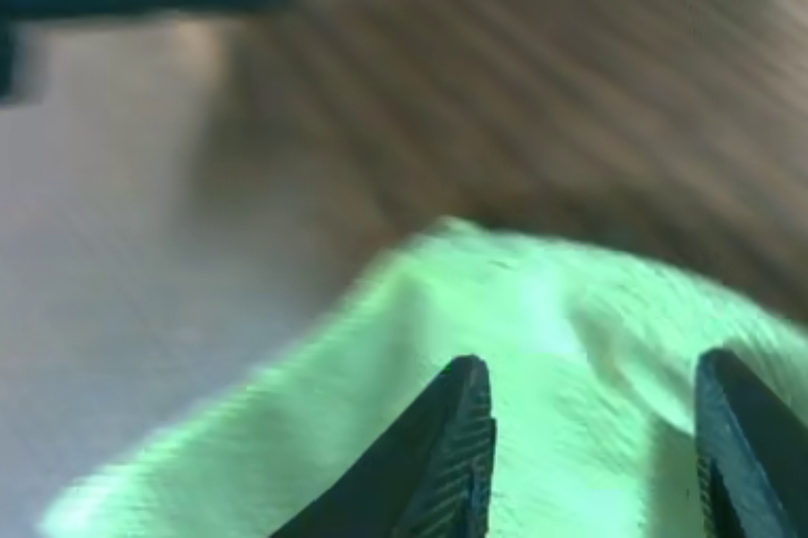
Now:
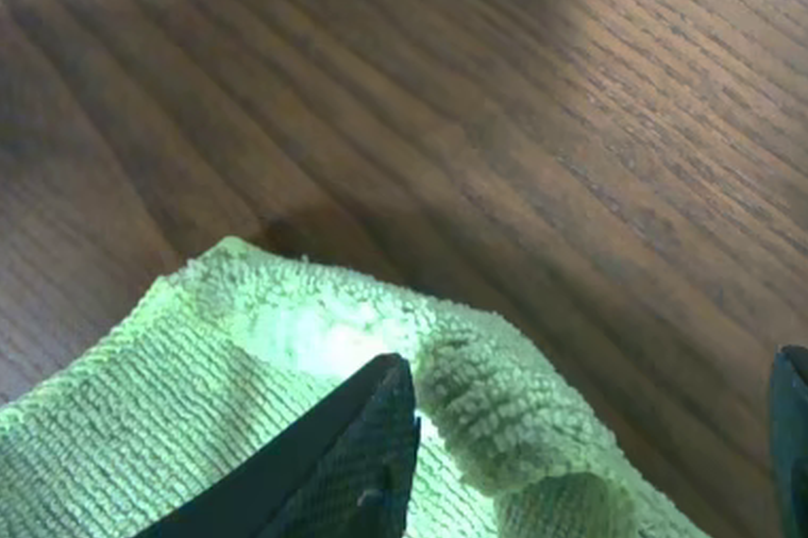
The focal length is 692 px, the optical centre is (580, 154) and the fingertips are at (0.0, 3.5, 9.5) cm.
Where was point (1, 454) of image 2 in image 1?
[270, 406]
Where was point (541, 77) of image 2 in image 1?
[743, 63]
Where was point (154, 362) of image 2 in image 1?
[389, 330]
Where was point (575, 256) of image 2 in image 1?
[779, 240]
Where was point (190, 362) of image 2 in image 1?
[420, 331]
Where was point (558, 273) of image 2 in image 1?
[757, 255]
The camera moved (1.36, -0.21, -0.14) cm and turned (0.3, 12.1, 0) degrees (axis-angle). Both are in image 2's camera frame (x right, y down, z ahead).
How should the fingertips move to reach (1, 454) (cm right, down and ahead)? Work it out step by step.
Same point in image 1: (270, 406)
Lens distortion: small
Without the rotation = (270, 406) rotated by (-0.3, -12.1, 0) degrees = (72, 444)
Disparity in x = 72 - 1 = 71 px
Pixels from centre = 72 - 580 = -508 px
Depth = (focal length * move right - pixels from centre * move ahead) / disparity = (692 * 1.36 - (-508) * (-0.14)) / 71 = (941.12 - 71.12) / 71 = 870 / 71 = 12.3 cm
Right of the camera = (x - centre x) * depth / focal length = (1 - 580) * 12.3 / 692 = -10.3 cm
Down from the camera = (y - centre y) * depth / focal length = (454 - 154) * 12.3 / 692 = 5.3 cm
From the fingertips = (right, down, depth) - fingertips = (-10.3, 5.3, 12.3) - (0.0, 3.5, 9.5) = (-10.3, 1.8, 2.8) cm
Would the fingertips close on that exact spot? no
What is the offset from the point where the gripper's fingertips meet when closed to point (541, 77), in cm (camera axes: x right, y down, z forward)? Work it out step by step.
Same point in image 1: (743, 63)
Lens distortion: small
Without the rotation = (743, 63) rotated by (-0.3, -12.1, 0) degrees = (594, 69)
Disparity in x = 594 - 541 = 53 px
Pixels from centre = 594 - 580 = 14 px
Depth = (focal length * move right - pixels from centre * move ahead) / disparity = (692 * 1.36 - 14 * (-0.14)) / 53 = (941.12 - (-1.96)) / 53 = 943.08 / 53 = 17.8 cm
Right of the camera = (x - centre x) * depth / focal length = (541 - 580) * 17.8 / 692 = -1.0 cm
Down from the camera = (y - centre y) * depth / focal length = (77 - 154) * 17.8 / 692 = -2.0 cm
From the fingertips = (right, down, depth) - fingertips = (-1.0, -2.0, 17.8) - (0.0, 3.5, 9.5) = (-1.0, -5.5, 8.3) cm
Would the fingertips close on that exact spot? no
